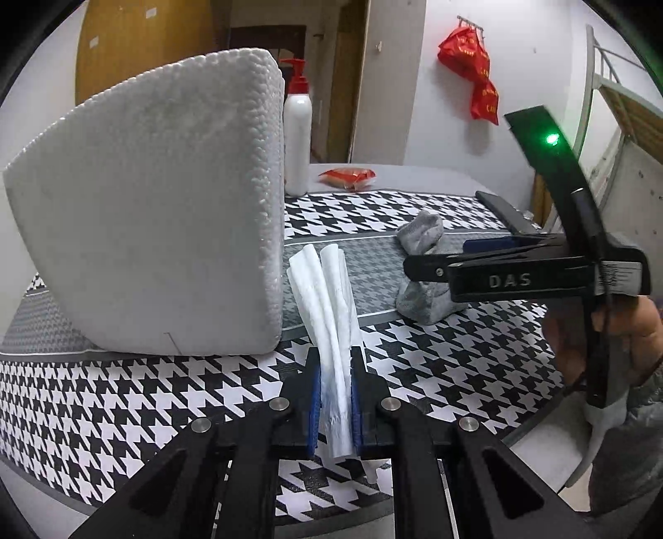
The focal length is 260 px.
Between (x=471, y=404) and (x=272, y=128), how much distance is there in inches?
7.45

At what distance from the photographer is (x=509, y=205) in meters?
0.411

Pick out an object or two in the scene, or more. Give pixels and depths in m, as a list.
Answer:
- rolled white tissue (327, 303): 0.121 m
- white foam box (158, 207): 0.080 m
- sock (426, 303): 0.179 m

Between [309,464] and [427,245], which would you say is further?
[427,245]

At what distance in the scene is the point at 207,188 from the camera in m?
0.080

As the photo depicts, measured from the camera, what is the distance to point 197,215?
8.6 centimetres

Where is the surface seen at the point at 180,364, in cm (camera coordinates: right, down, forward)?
(-10.4, 5.2, 14.6)

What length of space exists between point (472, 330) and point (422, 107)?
1.364 metres

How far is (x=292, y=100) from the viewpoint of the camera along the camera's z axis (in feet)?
0.842

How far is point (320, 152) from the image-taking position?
9.360 feet

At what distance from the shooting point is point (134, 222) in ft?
0.265

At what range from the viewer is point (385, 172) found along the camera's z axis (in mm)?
461

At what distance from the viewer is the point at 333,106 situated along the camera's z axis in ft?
7.217

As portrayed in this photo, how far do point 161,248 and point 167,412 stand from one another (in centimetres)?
10.2

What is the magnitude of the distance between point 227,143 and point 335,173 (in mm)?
335

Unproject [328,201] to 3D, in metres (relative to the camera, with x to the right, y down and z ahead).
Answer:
(-0.007, -0.119, 0.337)

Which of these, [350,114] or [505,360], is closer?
[505,360]
